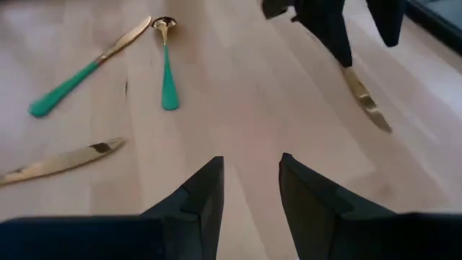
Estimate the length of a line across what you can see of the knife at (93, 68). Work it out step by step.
Real span ≈ 19.0 cm
Edges: (31, 114), (142, 32)
Apparent span = √((142 - 31)² + (114 - 32)²) = 138 px
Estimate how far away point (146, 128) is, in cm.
26.7
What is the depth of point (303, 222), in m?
0.080
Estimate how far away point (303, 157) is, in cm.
24.9
